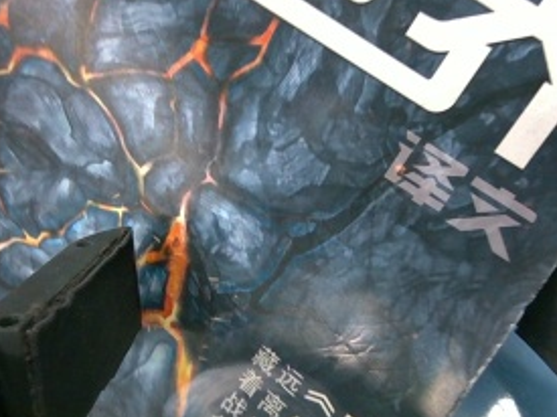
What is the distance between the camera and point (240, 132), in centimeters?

9.8 centimeters

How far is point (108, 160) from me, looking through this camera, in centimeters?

10.6 centimeters

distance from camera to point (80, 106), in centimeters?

10.8 centimeters

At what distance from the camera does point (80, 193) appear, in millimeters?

107 millimeters

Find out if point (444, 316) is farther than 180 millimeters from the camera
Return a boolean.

false

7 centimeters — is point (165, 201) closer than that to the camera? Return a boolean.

false

